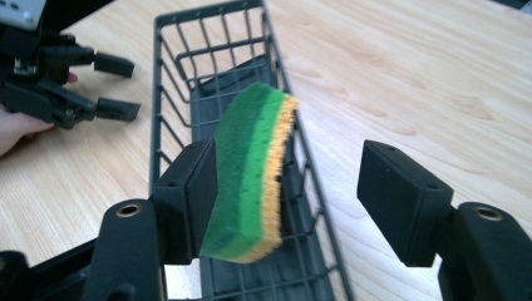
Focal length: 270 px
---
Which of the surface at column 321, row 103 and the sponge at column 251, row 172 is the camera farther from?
the surface at column 321, row 103
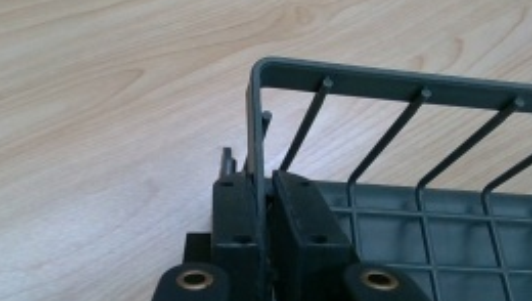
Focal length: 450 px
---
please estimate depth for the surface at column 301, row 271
7.8 cm
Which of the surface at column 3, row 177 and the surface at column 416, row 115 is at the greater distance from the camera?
the surface at column 416, row 115
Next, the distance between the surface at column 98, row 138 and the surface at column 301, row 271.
16.0 cm
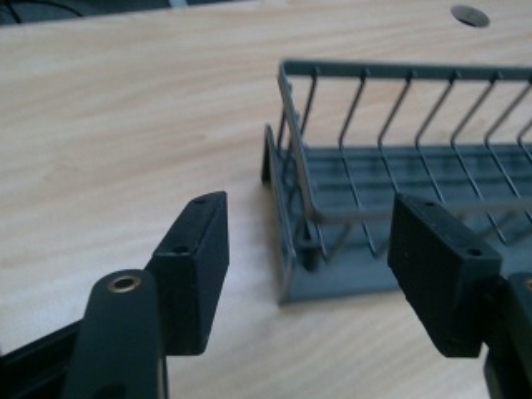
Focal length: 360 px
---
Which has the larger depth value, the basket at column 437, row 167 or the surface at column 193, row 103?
the surface at column 193, row 103
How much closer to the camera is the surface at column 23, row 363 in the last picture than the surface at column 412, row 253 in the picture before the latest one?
12.6 cm
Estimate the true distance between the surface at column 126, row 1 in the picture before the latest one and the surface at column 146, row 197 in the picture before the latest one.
12.5 cm
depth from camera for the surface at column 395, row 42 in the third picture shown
38.8 cm
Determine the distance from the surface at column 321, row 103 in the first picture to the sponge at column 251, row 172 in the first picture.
17.7 cm
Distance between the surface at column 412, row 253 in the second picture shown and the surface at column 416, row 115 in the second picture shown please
9.4 cm
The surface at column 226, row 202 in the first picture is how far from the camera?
12.7 cm
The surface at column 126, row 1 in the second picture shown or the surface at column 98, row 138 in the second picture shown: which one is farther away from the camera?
the surface at column 126, row 1 in the second picture shown
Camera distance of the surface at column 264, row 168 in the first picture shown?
14.2 cm
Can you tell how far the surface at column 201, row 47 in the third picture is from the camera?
34.5 cm
